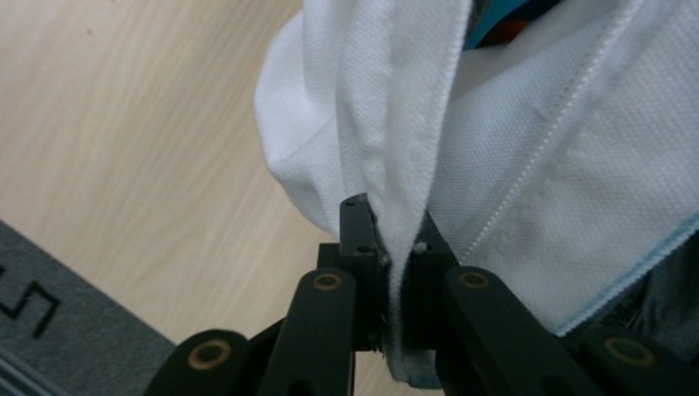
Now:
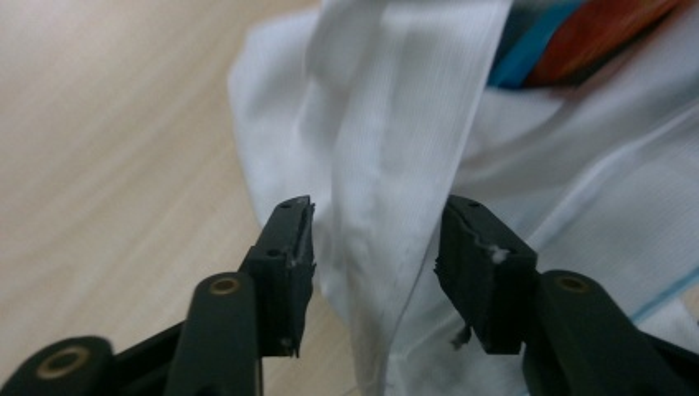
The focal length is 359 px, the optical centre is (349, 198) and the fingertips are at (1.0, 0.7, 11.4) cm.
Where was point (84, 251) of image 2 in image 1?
[207, 213]
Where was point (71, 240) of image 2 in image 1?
[198, 206]
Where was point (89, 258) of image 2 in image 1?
[211, 216]
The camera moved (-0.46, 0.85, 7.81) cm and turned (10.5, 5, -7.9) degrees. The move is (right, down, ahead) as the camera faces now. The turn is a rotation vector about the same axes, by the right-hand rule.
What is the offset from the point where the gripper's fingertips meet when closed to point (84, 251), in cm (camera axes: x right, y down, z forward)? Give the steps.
Match in image 1: (207, 213)
Lens distortion: small
Without the rotation = (207, 213) rotated by (-10.5, -5, 7.9) degrees = (161, 259)
Shift in x = 161 - 84 = 77 px
Pixels from centre = 161 - 349 = -188 px
Depth = (focal length · move right - pixels from centre · move ahead) / shift = (359 · (-0.46) - (-188) · 7.81) / 77 = (-165.14 - (-1468.28)) / 77 = 1303.14 / 77 = 16.9 cm
Right of the camera = (x - centre x) · depth / focal length = (84 - 349) · 16.9 / 359 = -12.5 cm
Down from the camera = (y - centre y) · depth / focal length = (251 - 198) · 16.9 / 359 = 2.5 cm
Offset = (right, down, depth) - fingertips = (-12.5, 2.5, 16.9) - (1.0, 0.7, 11.4) = (-13.5, 1.8, 5.5) cm
Between the fingers? no
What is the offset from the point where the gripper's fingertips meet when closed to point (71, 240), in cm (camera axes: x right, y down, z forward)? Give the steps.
Match in image 1: (198, 206)
Lens distortion: small
Without the rotation = (198, 206) rotated by (-10.5, -5, 7.9) degrees = (152, 250)
Shift in x = 152 - 71 = 81 px
Pixels from centre = 152 - 349 = -197 px
Depth = (focal length · move right - pixels from centre · move ahead) / shift = (359 · (-0.46) - (-197) · 7.81) / 81 = (-165.14 - (-1538.57)) / 81 = 1373.43 / 81 = 17.0 cm
Right of the camera = (x - centre x) · depth / focal length = (71 - 349) · 17.0 / 359 = -13.2 cm
Down from the camera = (y - centre y) · depth / focal length = (240 - 198) · 17.0 / 359 = 2.0 cm
Offset = (right, down, depth) - fingertips = (-13.2, 2.0, 17.0) - (1.0, 0.7, 11.4) = (-14.2, 1.3, 5.6) cm
Between the fingers? no
